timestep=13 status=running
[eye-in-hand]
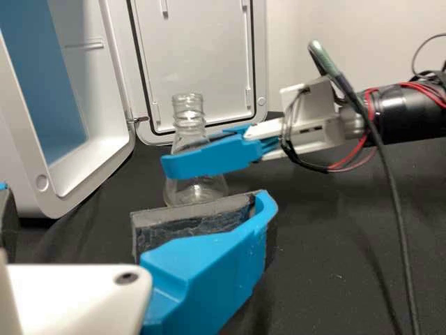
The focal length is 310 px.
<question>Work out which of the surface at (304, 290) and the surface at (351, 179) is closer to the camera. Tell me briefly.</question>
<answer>The nearer one is the surface at (304, 290).</answer>
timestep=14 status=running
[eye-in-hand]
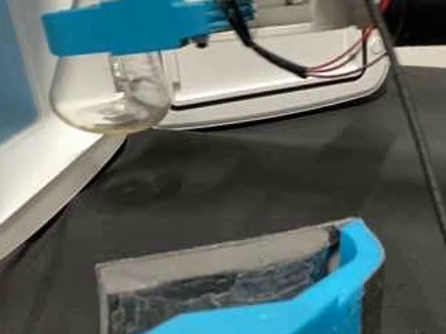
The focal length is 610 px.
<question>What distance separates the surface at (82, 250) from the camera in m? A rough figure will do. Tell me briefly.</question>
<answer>0.41 metres or so.</answer>
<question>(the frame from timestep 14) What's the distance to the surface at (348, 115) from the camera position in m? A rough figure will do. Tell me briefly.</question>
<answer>Looks like 0.59 metres.</answer>
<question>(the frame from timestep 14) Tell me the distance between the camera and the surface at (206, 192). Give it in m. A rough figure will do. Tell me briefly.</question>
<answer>0.47 metres or so.</answer>
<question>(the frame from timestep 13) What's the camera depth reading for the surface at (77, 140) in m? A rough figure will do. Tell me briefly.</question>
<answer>The depth is 0.54 metres.</answer>
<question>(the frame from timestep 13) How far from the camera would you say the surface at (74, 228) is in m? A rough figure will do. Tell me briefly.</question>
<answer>Somewhere near 0.37 metres.</answer>
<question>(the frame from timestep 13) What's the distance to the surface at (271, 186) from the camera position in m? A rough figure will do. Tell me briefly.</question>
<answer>0.42 metres from the camera.</answer>
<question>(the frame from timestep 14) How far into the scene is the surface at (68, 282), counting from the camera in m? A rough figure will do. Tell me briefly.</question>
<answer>Close to 0.38 metres.</answer>
